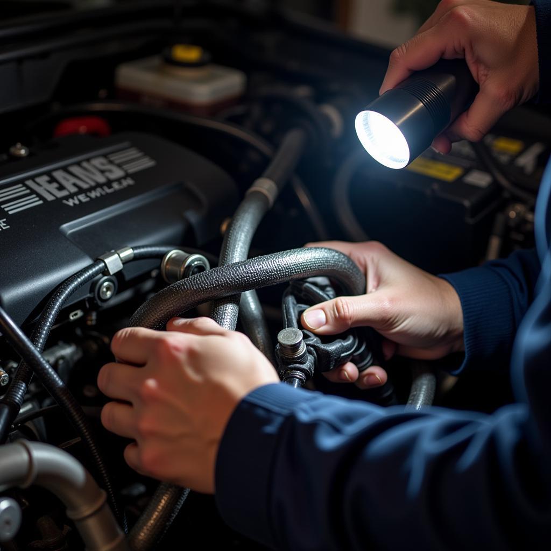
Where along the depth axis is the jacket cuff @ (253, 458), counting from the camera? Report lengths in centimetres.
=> 57.7 cm
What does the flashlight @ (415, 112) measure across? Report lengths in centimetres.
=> 4.7 cm
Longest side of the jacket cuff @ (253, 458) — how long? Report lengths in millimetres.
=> 91 mm
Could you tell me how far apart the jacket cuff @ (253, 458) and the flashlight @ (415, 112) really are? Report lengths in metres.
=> 0.281 m
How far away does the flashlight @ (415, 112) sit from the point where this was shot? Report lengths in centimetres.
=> 69.5 cm
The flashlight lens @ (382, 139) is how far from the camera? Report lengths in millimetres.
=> 737 mm
